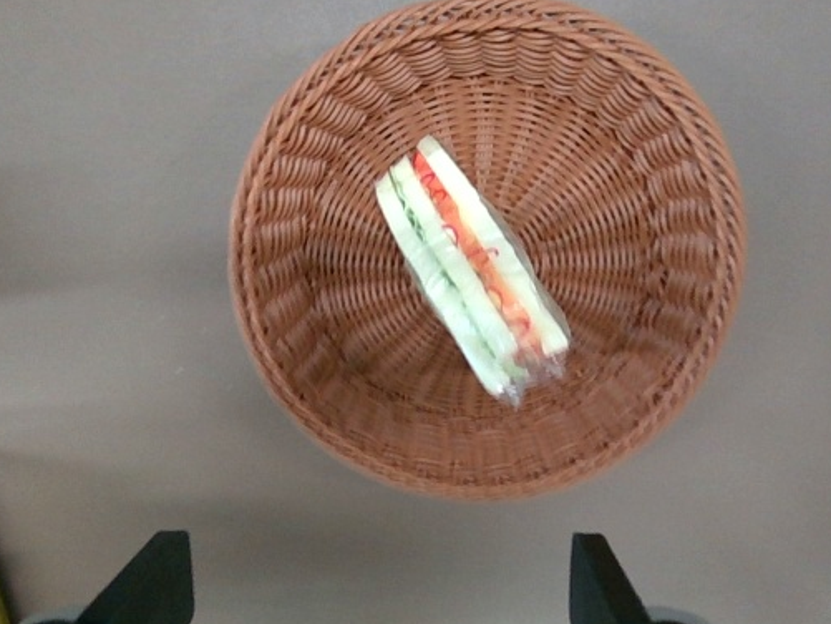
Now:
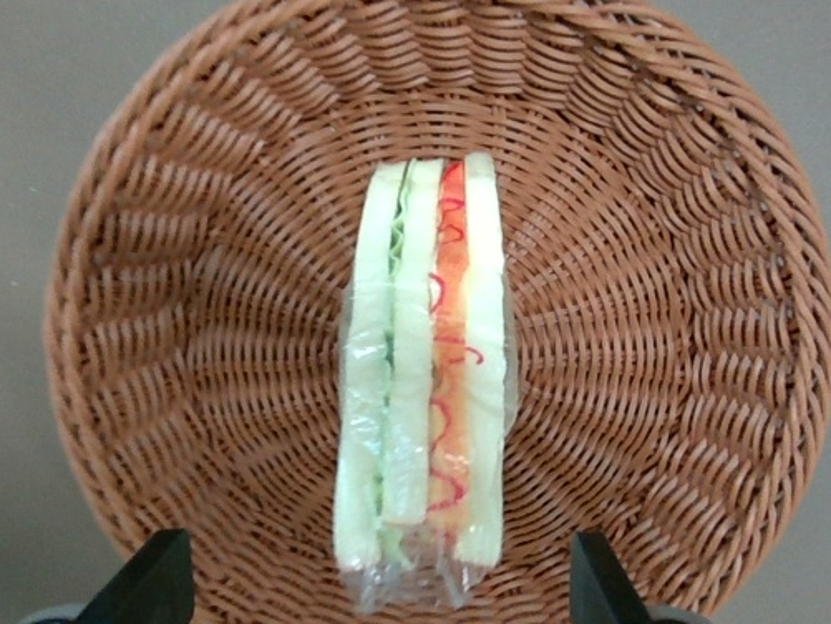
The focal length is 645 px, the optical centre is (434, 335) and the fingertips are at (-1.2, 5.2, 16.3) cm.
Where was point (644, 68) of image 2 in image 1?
[555, 36]
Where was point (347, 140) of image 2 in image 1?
[377, 139]
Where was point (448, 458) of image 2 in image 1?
[510, 310]
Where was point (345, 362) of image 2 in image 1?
[430, 297]
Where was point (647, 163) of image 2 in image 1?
[579, 90]
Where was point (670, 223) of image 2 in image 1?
[609, 123]
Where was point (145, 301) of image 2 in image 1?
[285, 281]
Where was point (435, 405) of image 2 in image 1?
[489, 290]
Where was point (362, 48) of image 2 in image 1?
[375, 83]
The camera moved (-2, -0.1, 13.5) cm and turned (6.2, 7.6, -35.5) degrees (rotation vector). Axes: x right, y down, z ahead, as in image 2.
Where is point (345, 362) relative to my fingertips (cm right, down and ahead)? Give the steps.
Same point in image 1: (430, 297)
Lens distortion: small, but the parallax is too slight for a reliable depth
Depth ≈ 18.0 cm
Right of the camera = (x - centre x) * depth / focal length = (345 - 434) * 18.0 / 645 = -2.5 cm
Down from the camera = (y - centre y) * depth / focal length = (362 - 335) * 18.0 / 645 = 0.8 cm
Offset = (right, down, depth) - fingertips = (-2.5, 0.8, 18.0) - (-1.2, 5.2, 16.3) = (-1.3, -4.4, 1.7) cm
Between the fingers? no
